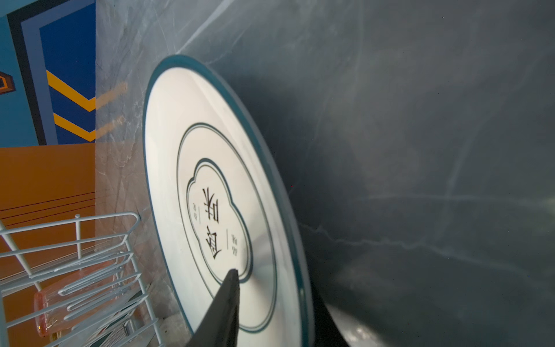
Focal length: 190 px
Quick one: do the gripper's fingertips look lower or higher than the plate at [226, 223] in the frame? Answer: The gripper's fingertips are lower in the frame.
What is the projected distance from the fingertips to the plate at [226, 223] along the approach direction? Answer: 2.6 cm from the fingertips.
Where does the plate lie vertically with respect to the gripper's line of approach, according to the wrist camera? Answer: Around 1.0 cm up, I think.
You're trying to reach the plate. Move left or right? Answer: Pretty sure it's left.
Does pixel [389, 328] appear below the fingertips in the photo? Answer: Yes.
